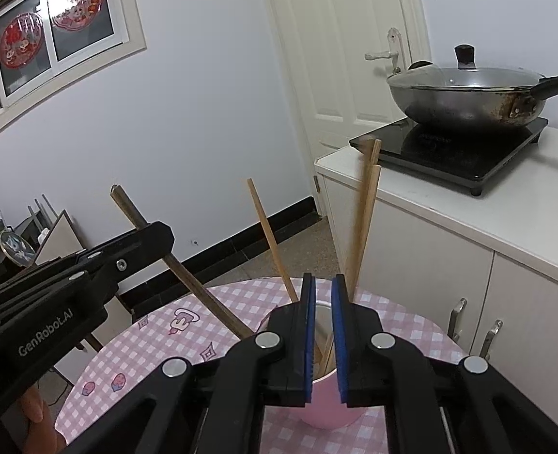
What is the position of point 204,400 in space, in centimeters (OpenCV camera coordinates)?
(-2.1, 4.7, 7.0)

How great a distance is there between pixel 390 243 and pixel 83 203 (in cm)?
151.8

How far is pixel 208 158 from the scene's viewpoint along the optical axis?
1563 millimetres

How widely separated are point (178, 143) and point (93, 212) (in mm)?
599

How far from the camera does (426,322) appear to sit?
0.30 meters

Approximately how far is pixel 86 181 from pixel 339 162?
1.36 metres

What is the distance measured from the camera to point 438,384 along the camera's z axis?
6.2 centimetres

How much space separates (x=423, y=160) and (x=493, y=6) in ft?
1.68

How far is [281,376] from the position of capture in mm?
72

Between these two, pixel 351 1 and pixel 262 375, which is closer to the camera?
pixel 262 375

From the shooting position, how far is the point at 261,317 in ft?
1.28

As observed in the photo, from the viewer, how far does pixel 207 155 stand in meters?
1.55

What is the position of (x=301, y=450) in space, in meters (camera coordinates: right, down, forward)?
(0.012, 0.211, 0.225)

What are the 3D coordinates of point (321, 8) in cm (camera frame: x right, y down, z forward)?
(14.5, -89.3, 98.2)

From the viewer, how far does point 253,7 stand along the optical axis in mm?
1300

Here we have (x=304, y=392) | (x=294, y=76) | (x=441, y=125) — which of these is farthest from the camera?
(x=294, y=76)

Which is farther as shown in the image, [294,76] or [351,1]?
[294,76]

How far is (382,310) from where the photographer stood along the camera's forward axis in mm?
338

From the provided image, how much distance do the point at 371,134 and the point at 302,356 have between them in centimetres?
53.2

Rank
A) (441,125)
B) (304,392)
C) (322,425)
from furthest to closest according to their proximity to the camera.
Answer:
1. (441,125)
2. (322,425)
3. (304,392)

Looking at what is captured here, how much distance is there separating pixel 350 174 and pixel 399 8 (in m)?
0.63

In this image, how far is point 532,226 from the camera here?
10.50 inches

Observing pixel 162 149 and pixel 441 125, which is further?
pixel 162 149
